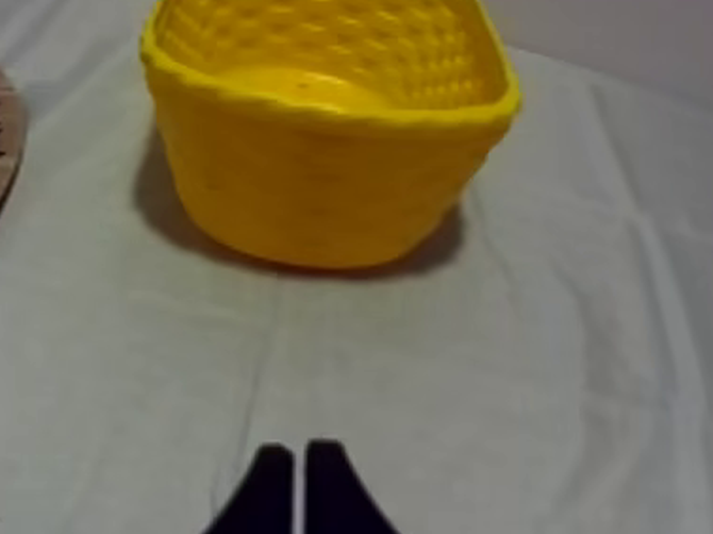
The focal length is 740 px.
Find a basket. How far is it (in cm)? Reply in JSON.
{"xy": [336, 85], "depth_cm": 49.2}
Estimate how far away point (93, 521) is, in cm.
25.8
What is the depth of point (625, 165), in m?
0.51
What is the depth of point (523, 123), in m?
0.52
